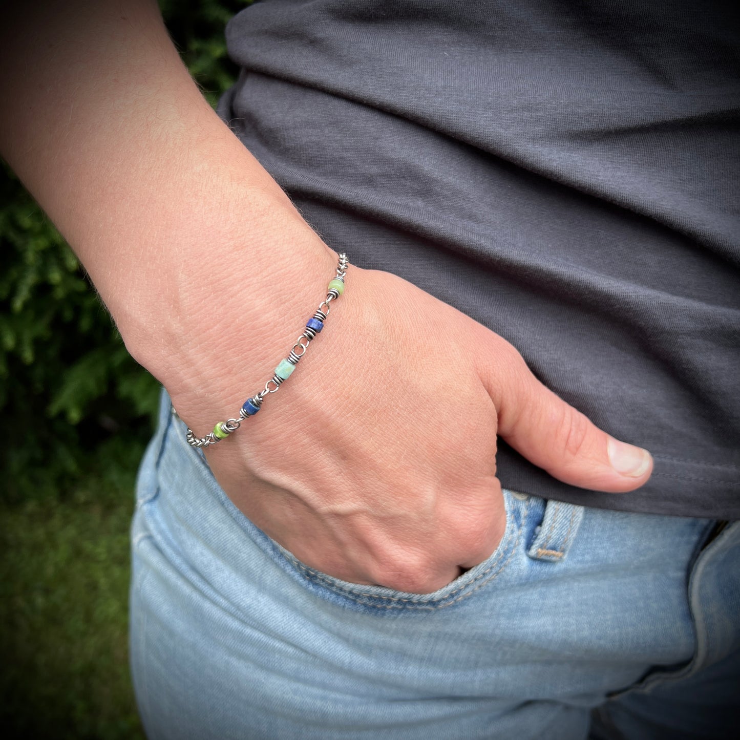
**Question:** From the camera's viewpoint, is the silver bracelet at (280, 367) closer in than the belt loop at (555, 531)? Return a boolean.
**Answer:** true

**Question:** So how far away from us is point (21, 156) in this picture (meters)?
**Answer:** approx. 0.18m

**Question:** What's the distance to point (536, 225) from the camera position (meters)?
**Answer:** approx. 0.21m

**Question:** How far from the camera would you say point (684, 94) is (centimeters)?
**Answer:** approx. 19cm

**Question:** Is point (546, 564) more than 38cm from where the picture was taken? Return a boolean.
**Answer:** false

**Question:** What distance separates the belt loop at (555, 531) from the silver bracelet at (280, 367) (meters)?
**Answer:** approx. 0.10m

